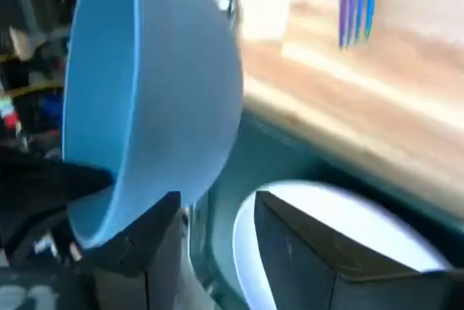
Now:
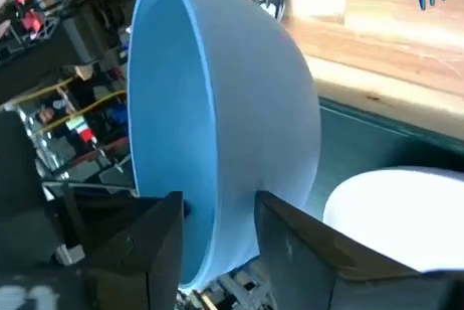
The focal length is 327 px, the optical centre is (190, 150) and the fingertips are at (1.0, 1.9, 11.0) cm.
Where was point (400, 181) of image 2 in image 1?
[305, 191]
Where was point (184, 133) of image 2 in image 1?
[114, 109]
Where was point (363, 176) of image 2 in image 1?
[273, 184]
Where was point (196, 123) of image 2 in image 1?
[124, 100]
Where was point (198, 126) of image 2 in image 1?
[125, 103]
